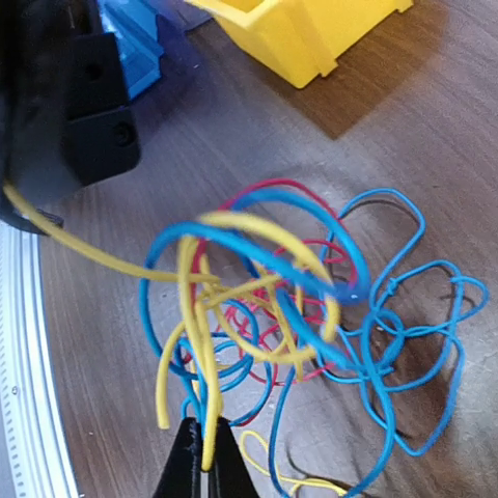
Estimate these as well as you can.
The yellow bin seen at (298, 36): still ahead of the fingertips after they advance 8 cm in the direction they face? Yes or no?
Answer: Yes.
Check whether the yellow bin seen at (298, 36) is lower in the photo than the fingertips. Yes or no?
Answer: No.
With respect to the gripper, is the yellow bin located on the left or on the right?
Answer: right
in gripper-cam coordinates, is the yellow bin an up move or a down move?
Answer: up
